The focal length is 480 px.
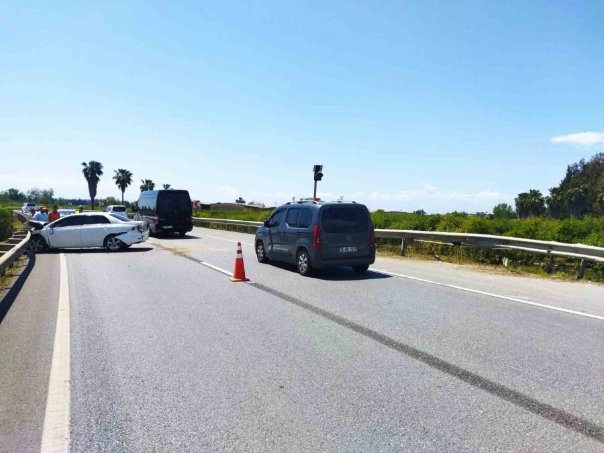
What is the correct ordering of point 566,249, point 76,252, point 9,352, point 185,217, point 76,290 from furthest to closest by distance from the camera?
point 185,217 > point 76,252 > point 566,249 > point 76,290 > point 9,352

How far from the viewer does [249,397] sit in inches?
159

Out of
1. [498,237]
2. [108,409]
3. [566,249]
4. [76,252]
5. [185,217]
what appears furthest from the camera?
[185,217]

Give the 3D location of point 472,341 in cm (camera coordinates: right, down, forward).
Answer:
(199, 135, 566)

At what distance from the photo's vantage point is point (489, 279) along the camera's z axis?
1084cm

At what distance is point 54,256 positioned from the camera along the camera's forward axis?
15906mm

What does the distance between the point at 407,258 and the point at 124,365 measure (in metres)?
12.1

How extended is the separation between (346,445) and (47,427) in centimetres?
216

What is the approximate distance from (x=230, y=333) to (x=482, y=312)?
380cm

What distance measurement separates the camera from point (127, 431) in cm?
343

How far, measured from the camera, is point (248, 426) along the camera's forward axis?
11.5ft

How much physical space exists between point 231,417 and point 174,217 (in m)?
21.8

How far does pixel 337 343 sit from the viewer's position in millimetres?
5586

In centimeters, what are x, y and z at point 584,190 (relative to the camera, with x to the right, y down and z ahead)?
(4572, -587, 7825)

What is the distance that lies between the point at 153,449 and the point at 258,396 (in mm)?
1066

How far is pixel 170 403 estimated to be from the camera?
3.93m

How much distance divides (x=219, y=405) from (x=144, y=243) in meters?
18.1

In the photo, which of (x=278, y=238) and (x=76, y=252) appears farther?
(x=76, y=252)

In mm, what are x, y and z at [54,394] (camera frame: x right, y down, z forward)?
(-2108, 1430, 4117)

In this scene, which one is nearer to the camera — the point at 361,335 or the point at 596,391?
the point at 596,391

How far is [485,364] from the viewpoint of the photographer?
4.86 m

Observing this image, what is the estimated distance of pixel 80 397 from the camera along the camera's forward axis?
159 inches

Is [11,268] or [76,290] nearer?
[76,290]
